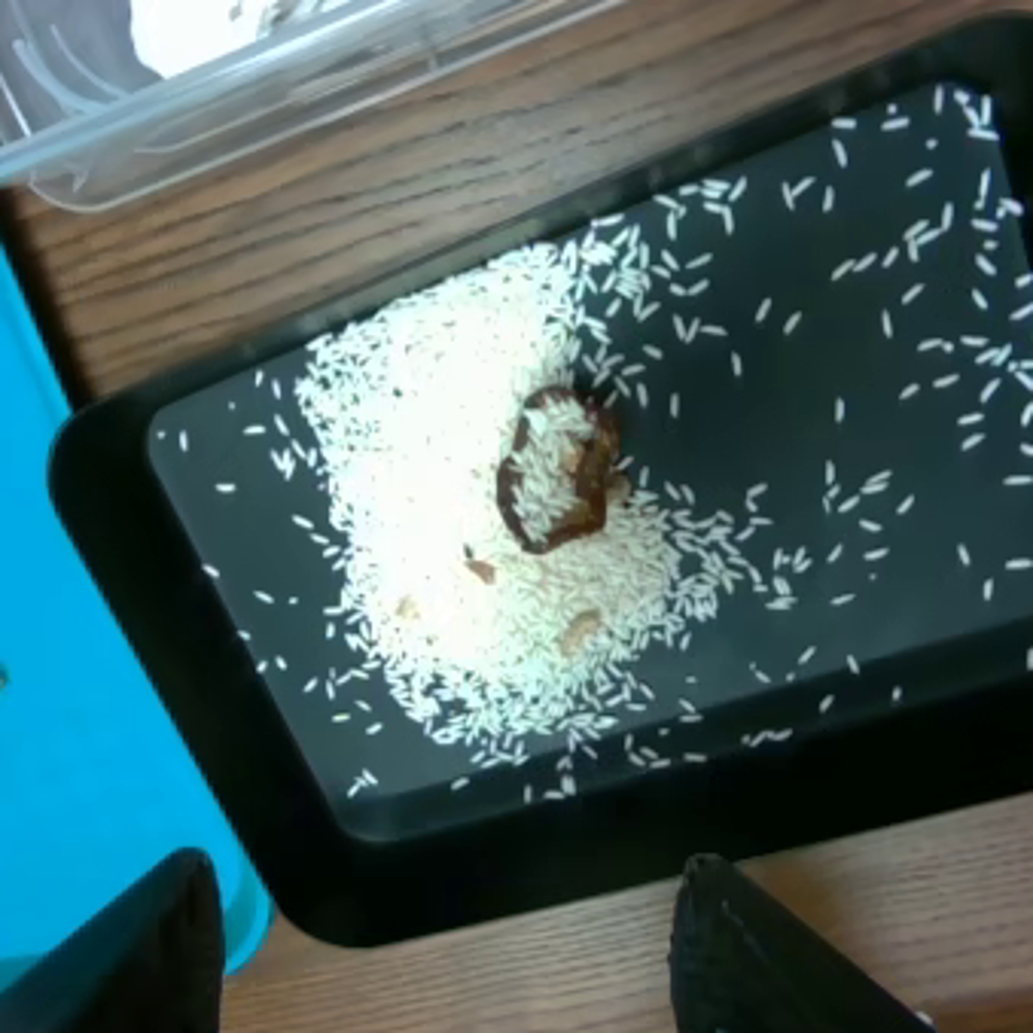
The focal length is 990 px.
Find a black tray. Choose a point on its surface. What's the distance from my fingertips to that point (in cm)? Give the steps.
Where the fingertips would meet: pixel (440, 907), depth ≈ 9.5 cm
Black tray: pixel (400, 857), depth ≈ 33.7 cm
Ahead = object depth - fingertip depth = 33.7 - 9.5 = 24.2 cm
Right of the fingertips ≈ -1.4 cm
Down from the fingertips ≈ 7.2 cm
Total distance = √(ahead² + right² + down²) = √(24.2² + (-1.4)² + 7.2²) = 25.3 cm
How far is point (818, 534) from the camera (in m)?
0.282
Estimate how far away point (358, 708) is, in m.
0.326
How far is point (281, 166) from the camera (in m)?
0.272
